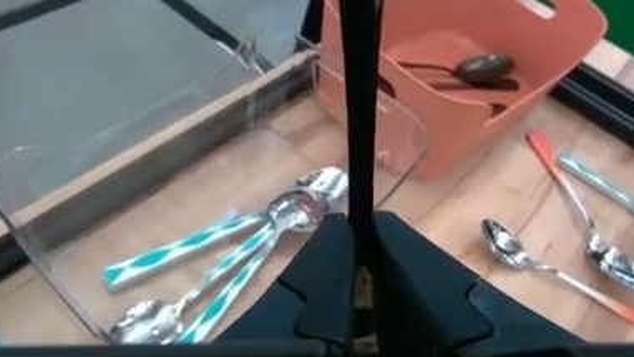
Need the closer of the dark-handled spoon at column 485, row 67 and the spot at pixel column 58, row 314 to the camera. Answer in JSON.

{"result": "spot at pixel column 58, row 314"}

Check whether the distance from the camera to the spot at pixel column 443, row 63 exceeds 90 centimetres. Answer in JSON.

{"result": false}

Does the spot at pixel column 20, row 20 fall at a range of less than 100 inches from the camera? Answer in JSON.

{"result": true}

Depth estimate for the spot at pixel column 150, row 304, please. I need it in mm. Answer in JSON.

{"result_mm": 361}

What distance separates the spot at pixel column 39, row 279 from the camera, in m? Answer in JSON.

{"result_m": 0.369}

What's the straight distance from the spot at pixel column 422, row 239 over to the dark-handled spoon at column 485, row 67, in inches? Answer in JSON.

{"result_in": 21.6}

